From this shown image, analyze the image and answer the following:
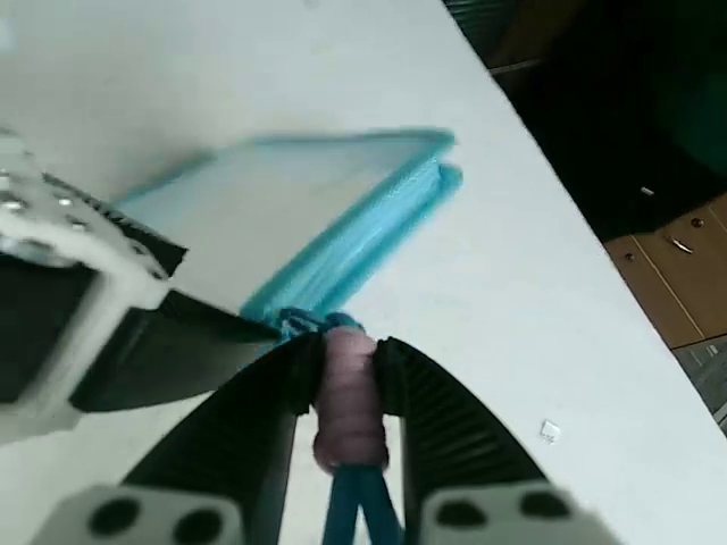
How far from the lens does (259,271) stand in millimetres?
373

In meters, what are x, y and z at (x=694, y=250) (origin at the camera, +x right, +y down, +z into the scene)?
(0.735, -0.032, 1.128)

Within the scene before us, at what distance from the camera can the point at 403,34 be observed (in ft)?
1.75

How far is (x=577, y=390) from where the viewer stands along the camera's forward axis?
428mm

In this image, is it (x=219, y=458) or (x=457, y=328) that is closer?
(x=219, y=458)

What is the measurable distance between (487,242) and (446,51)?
22.5 cm

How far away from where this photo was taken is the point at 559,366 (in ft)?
1.42

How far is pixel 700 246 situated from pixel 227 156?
1.10m

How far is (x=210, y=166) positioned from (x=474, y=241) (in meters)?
0.23

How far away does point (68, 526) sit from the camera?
69 mm

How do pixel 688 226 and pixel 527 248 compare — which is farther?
pixel 688 226

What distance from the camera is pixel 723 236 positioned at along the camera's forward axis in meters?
1.07

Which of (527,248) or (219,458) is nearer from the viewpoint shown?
(219,458)

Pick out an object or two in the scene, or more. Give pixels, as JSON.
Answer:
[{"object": "pink bead", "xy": [342, 403]}]

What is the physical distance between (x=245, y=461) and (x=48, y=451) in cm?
25.7

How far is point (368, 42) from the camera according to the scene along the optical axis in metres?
0.51

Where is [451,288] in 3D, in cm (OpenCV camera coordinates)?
(7.8, 2.0, 42.7)

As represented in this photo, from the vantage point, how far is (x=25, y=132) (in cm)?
35.6
